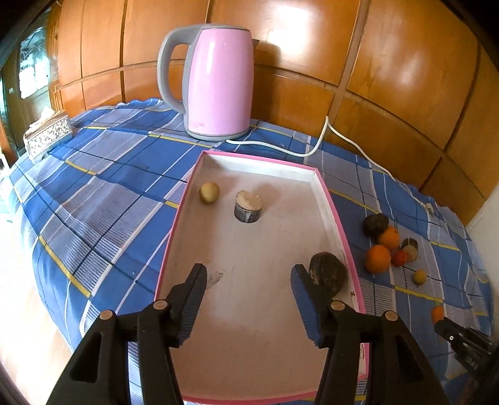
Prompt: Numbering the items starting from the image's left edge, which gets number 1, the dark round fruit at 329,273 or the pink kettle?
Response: the pink kettle

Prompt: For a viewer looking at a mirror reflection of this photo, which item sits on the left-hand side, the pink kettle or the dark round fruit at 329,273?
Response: the dark round fruit

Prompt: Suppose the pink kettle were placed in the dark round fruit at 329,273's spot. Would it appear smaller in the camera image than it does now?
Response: no

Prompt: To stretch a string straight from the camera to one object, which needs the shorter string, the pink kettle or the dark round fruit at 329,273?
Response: the dark round fruit

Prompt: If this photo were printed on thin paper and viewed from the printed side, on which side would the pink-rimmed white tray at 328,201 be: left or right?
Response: right

